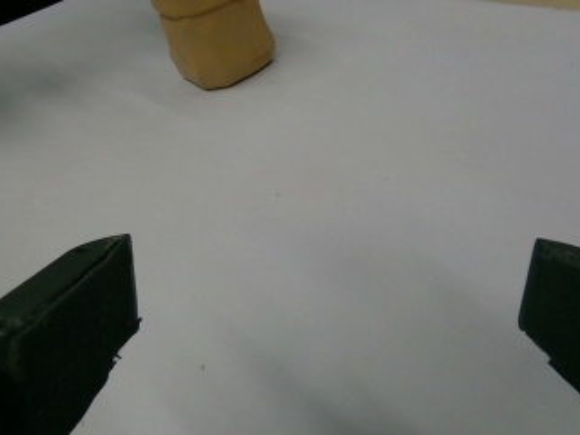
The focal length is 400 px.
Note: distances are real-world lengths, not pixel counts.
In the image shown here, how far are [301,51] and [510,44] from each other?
0.159 meters

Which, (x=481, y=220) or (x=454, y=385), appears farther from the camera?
(x=481, y=220)

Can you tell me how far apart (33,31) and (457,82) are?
534 mm

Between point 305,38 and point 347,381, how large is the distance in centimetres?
30.0

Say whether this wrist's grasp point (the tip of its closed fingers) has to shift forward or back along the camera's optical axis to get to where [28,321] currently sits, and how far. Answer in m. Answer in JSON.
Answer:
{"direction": "back", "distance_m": 0.054}

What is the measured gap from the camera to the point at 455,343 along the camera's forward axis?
14.8 cm

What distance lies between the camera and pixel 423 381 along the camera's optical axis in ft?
0.464

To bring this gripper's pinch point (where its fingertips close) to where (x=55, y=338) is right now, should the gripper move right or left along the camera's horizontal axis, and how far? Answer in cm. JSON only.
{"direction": "left", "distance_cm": 4.6}

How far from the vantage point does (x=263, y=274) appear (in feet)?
0.611

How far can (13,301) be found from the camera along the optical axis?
0.063 m

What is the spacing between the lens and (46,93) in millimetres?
369

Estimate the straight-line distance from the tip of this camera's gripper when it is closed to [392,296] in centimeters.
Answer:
7.0

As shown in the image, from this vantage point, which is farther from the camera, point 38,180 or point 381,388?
point 38,180

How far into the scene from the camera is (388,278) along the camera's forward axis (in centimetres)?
17.2

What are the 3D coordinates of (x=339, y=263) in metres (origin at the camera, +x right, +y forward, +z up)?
(0.023, 0.183, -0.021)

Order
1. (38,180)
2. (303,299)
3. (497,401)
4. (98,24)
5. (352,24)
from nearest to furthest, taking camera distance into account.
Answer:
(497,401), (303,299), (38,180), (352,24), (98,24)

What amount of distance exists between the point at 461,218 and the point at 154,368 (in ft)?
0.502

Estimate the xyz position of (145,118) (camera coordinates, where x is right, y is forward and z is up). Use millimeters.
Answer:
(-111, 303, 76)

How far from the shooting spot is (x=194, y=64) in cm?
29.8

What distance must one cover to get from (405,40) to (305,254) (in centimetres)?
22.1

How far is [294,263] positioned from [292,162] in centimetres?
7.5

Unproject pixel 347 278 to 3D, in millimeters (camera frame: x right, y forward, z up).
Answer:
(26, 176, -27)

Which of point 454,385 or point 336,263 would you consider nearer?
point 454,385

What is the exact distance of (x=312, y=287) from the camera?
177 millimetres

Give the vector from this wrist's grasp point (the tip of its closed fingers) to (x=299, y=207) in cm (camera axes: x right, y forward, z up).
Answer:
(-0.3, 9.9, 1.2)

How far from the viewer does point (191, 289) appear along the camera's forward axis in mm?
188

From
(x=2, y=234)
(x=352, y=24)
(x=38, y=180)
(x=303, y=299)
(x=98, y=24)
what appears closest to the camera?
(x=303, y=299)
